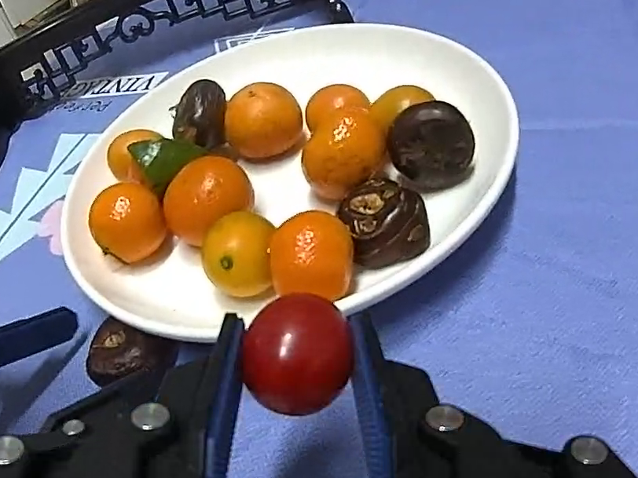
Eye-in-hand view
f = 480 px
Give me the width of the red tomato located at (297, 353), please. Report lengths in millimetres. 26 millimetres.
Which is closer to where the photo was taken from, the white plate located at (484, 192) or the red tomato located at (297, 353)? The red tomato.
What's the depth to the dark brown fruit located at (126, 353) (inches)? 7.6 inches.
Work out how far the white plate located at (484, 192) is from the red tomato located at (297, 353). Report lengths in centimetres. 11.7 centimetres.
